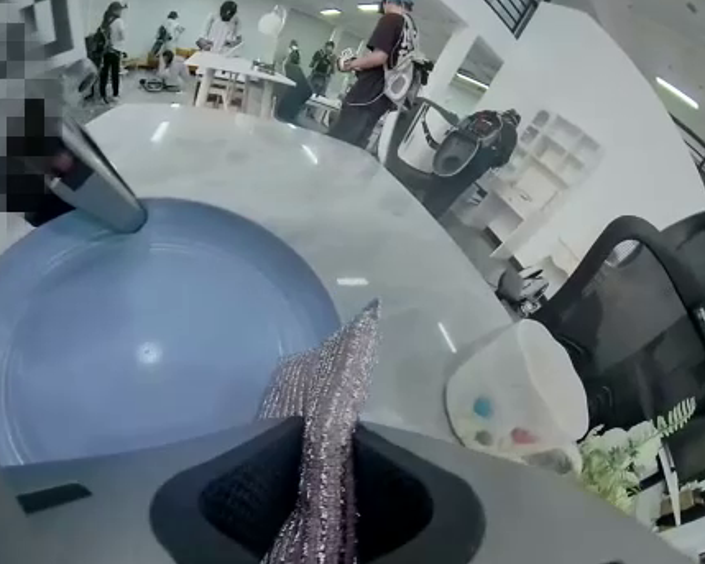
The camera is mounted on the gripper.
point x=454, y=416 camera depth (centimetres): 18.4
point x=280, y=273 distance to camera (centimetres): 18.8
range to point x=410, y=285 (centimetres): 30.3
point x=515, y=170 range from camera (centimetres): 290.2
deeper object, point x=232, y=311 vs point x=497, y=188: point x=497, y=188
